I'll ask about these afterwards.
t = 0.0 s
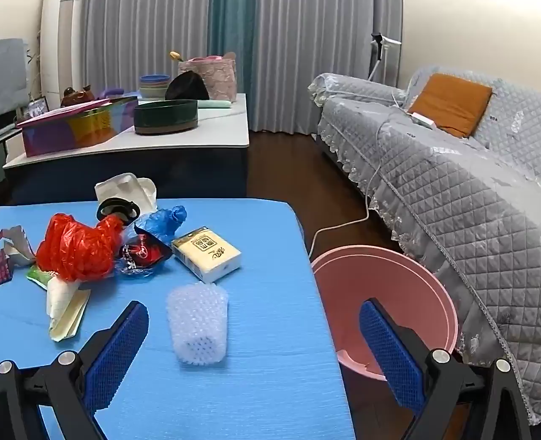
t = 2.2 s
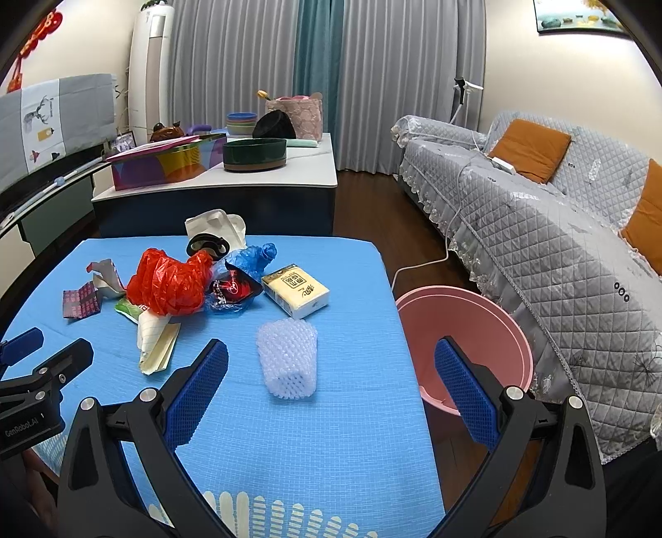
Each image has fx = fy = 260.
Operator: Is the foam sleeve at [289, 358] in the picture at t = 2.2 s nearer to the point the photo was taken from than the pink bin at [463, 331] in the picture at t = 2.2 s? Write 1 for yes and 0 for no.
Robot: 1
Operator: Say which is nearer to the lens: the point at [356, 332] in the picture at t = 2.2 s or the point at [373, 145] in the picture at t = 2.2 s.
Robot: The point at [356, 332] in the picture at t = 2.2 s
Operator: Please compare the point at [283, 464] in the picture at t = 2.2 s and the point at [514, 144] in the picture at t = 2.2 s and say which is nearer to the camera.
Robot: The point at [283, 464] in the picture at t = 2.2 s
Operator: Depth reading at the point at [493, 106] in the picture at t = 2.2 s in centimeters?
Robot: Roughly 150.0 cm
